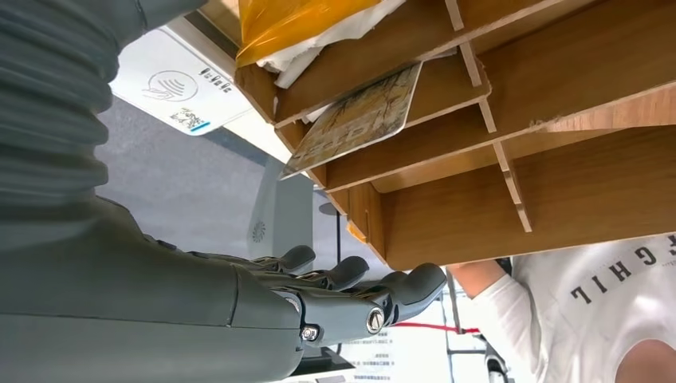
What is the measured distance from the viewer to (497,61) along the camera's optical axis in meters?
0.18

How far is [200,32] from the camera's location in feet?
0.67

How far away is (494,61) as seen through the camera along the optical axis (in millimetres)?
176

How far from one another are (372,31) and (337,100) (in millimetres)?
36

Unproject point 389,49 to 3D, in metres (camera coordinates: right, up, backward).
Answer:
(0.024, 0.065, -0.153)

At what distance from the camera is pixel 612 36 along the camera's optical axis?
0.487ft

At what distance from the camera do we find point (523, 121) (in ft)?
0.52

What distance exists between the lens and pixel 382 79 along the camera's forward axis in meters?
0.15

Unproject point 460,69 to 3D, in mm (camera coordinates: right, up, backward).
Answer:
(56, 58, -156)

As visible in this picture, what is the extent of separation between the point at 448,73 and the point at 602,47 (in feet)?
0.22

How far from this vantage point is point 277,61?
17.8cm

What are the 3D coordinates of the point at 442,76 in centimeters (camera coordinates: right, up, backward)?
(4.9, 5.6, -16.0)

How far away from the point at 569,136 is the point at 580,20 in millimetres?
77

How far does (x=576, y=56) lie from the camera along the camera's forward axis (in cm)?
15.4

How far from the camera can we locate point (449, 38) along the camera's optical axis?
0.449ft

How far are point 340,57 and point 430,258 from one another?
0.15 m

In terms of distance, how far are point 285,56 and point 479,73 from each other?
9.3 centimetres
